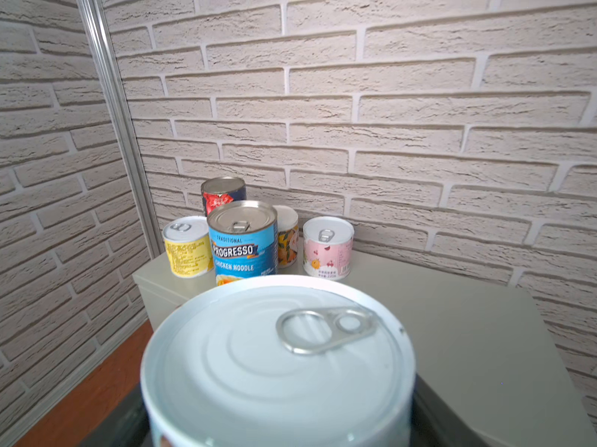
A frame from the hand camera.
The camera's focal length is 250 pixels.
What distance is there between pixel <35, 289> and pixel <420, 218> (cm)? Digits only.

86

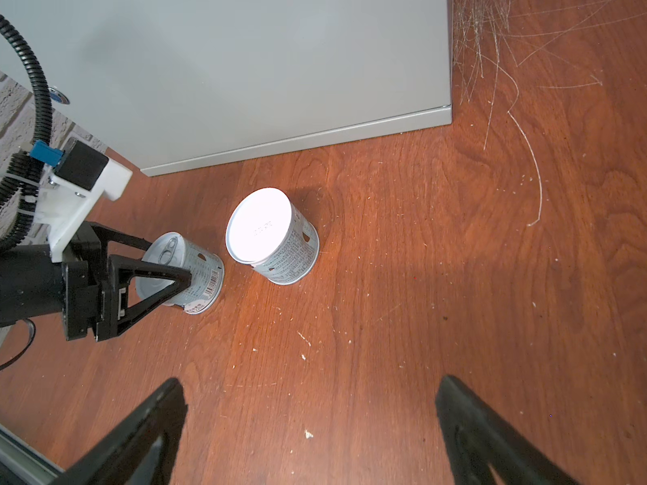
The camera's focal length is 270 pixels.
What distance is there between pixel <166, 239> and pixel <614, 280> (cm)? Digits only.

39

